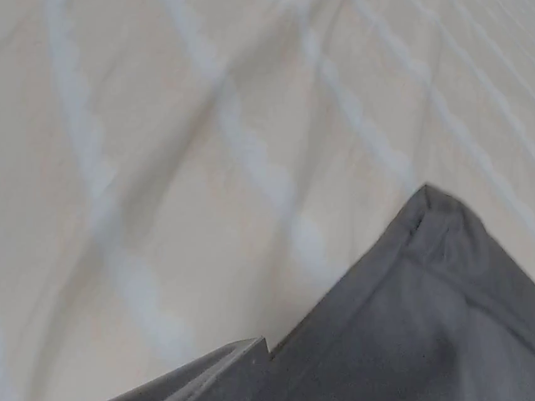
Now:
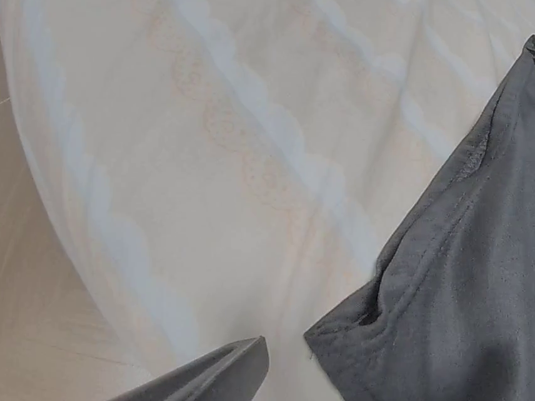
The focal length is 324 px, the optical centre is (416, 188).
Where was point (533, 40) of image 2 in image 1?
[431, 190]
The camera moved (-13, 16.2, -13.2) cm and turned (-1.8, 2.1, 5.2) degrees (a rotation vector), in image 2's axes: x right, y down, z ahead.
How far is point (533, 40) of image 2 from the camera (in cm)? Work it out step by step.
In image 1: (431, 190)
Lens distortion: too large to triangulate
Depth: about 33.4 cm
